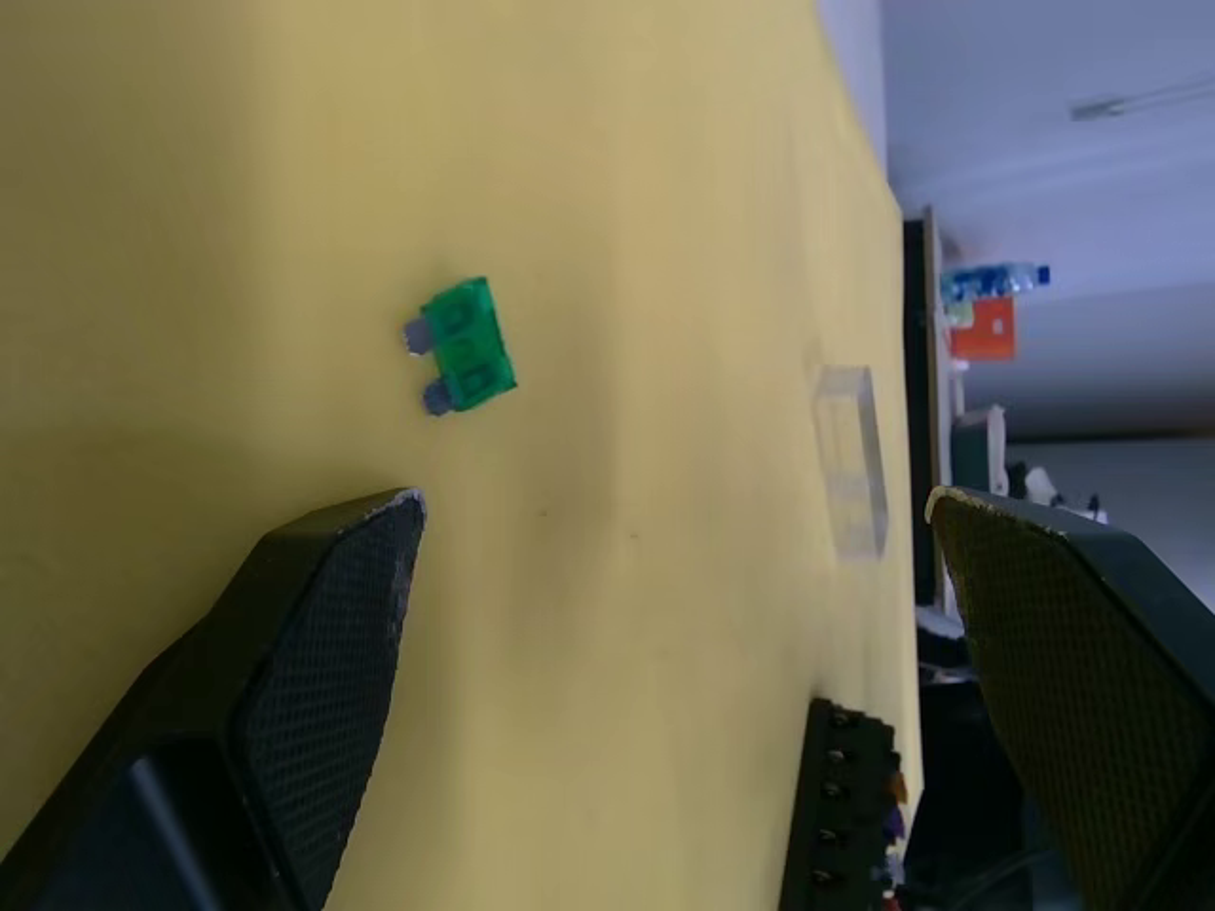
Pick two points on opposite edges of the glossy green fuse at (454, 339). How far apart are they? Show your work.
Physical span ~ 1.8 cm
Endpoints: (440, 291), (476, 407)
Apparent span = sqrt((476 - 440)**2 + (407 - 291)**2) = 121 px
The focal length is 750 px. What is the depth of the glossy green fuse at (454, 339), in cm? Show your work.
Depth = focal length * physical span / apparent span = 750 * 1.8 / 121 = 11.2 cm
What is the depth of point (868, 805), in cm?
27.1
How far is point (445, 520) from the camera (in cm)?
10.9
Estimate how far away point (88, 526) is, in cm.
7.1
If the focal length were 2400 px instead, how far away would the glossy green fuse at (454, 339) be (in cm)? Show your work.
Depth = focal length * physical span / apparent span = 2400 * 1.8 / 121 = 35.7 cm
